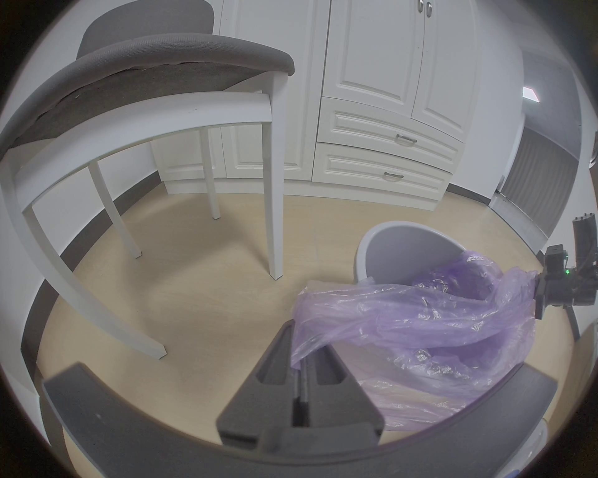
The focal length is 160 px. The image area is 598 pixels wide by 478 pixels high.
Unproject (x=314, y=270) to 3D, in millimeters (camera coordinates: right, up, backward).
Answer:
(43, -85, -448)

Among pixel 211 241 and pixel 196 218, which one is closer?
pixel 211 241

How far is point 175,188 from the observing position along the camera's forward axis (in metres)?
0.72

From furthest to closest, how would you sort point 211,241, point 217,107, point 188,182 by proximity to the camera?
1. point 188,182
2. point 211,241
3. point 217,107

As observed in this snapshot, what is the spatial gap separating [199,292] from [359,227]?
0.59m

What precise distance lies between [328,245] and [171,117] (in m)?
0.50

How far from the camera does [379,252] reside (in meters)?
0.21

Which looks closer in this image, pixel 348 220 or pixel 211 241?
pixel 211 241

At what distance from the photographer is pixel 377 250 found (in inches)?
8.21

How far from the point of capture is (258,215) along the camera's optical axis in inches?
24.87

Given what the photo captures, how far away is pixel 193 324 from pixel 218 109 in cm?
39.7

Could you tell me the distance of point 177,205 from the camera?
659 mm

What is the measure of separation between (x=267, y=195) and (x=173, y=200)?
0.74m

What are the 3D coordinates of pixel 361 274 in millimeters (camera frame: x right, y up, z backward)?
(58, -32, -143)

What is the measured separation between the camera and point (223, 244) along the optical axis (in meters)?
0.50

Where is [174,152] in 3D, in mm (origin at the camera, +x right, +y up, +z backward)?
(-587, 417, -588)

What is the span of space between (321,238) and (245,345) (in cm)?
39.7

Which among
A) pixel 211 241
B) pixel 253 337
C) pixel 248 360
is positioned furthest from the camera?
pixel 211 241

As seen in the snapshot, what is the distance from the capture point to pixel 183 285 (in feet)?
1.20

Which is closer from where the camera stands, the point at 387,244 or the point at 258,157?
the point at 387,244

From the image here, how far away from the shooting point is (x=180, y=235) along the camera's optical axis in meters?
0.51

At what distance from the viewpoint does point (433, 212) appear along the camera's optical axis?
0.82 meters

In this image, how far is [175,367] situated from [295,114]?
838 mm
